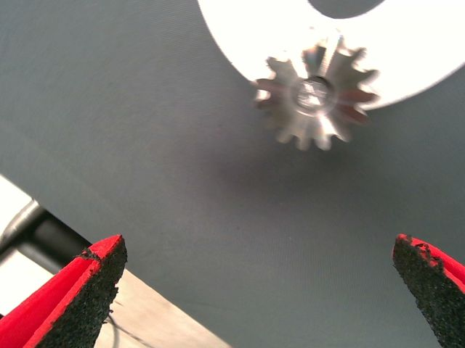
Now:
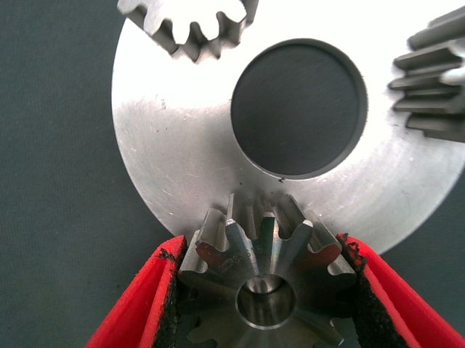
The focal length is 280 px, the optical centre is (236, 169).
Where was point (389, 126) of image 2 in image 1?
out of view
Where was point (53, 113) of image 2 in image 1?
out of view
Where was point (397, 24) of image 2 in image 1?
out of view
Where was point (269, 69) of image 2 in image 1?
out of view
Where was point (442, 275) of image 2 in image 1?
out of view
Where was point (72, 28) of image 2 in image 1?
out of view
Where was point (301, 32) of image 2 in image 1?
out of view
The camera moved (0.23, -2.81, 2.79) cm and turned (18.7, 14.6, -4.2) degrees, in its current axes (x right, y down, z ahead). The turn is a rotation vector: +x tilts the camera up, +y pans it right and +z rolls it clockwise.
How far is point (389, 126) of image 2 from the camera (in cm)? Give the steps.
Same point in image 1: out of view, so can't triangulate
Estimated depth ~ 10.5 cm
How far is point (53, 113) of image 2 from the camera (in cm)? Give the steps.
Same point in image 1: out of view, so can't triangulate
Estimated depth ~ 11.0 cm
